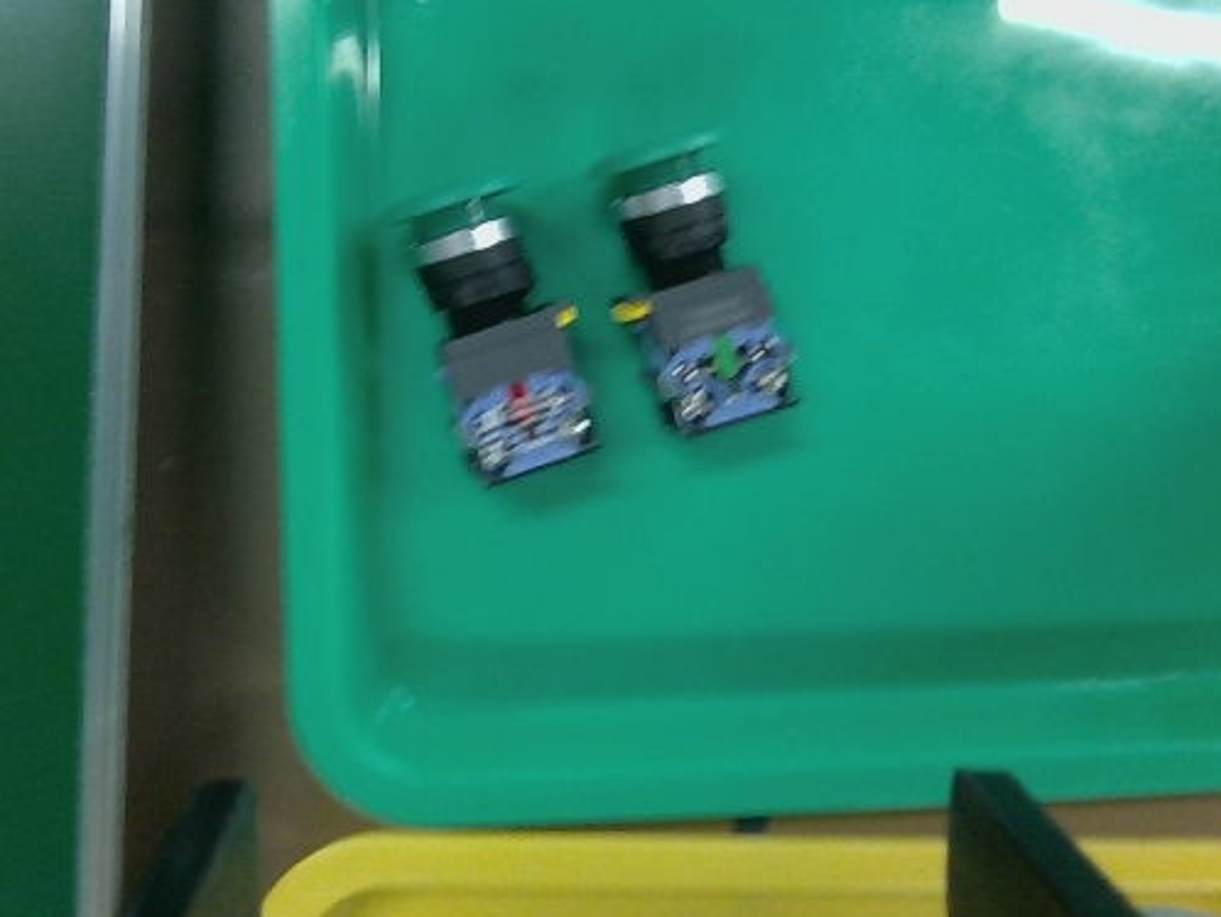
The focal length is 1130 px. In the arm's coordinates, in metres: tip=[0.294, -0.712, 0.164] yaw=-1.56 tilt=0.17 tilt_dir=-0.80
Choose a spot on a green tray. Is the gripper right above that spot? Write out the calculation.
Green tray: at (984, 62)
Where the gripper would land: (487, 612)
Error right in the image ≈ 0.148 m
Error up in the image ≈ 0.157 m
Image right, in the arm's axes = (cos(yaw), sin(yaw)) = (cos(-1.56), sin(-1.56)) = (0.011, -1.000)
Image up, in the arm's axes = (-sin(yaw), cos(yaw)) = (1.000, 0.011)
Move = error right · image right + error up · image up = 0.148 · (0.011, -1.000) + 0.157 · (1.000, 0.011) = (0.159, -0.146) m
Goal = tip + move = (0.294, -0.712) + (0.159, -0.146) = (0.453, -0.858) m
Distance to move = √(0.159² + (-0.146)²) = 0.216 m
Lined up (within 0.02 m)? 0.216 ≥ 0.02, so no
